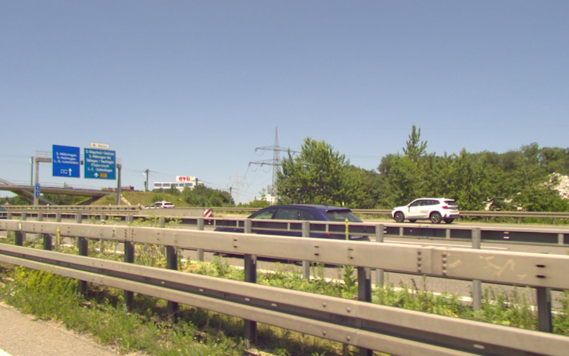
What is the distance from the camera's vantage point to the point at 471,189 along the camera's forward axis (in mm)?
33814

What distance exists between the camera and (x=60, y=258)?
12.2 m

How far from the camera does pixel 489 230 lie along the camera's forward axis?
5.49m

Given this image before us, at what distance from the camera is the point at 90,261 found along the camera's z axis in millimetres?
10390

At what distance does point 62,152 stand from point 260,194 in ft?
113

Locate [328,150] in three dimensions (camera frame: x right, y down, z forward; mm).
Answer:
(4562, -2758, 47534)

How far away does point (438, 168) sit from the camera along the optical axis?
37.0 metres

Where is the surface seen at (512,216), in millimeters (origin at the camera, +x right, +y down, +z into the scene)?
(14304, 2314, 28696)

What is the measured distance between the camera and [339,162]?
4663 cm

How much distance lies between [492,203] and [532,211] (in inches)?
114

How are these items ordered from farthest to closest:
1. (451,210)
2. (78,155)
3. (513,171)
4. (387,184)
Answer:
1. (78,155)
2. (387,184)
3. (513,171)
4. (451,210)

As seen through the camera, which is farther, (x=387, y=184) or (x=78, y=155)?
(x=78, y=155)

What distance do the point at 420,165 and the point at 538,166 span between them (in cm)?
844

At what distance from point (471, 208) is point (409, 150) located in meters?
51.5

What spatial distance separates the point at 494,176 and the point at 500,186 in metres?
0.79

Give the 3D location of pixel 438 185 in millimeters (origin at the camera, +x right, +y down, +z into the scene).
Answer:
(12316, 586, 36646)

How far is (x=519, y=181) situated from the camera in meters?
33.3

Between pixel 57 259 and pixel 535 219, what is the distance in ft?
97.5

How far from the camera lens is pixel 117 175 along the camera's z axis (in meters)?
75.2

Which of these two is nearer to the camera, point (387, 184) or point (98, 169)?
point (387, 184)

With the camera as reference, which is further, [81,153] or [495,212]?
[81,153]

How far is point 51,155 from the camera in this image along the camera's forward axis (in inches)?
2688

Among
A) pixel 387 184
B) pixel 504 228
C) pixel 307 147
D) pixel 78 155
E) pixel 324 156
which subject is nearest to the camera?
pixel 504 228
